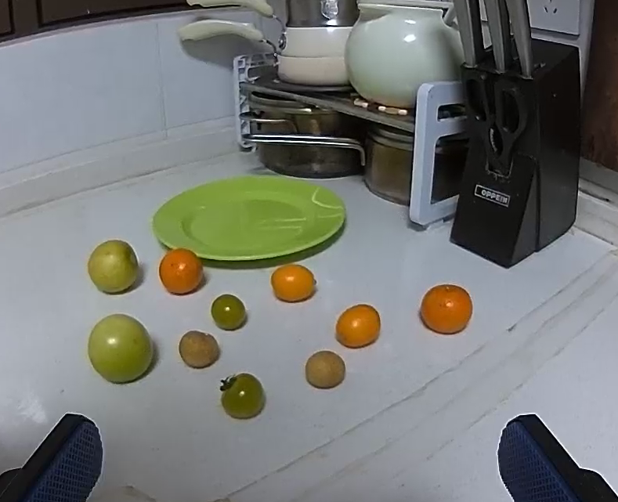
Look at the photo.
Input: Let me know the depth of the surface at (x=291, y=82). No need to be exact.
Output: Maybe 67 centimetres.
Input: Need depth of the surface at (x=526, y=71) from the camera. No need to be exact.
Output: About 38 centimetres from the camera.
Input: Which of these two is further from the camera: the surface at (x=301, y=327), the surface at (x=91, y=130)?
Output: The surface at (x=91, y=130), by depth.
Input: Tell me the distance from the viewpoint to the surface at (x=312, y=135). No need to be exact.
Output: About 67 centimetres from the camera.
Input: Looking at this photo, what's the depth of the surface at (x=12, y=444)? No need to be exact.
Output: Approximately 27 centimetres.
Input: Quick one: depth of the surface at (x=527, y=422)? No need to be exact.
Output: 10 centimetres or so.
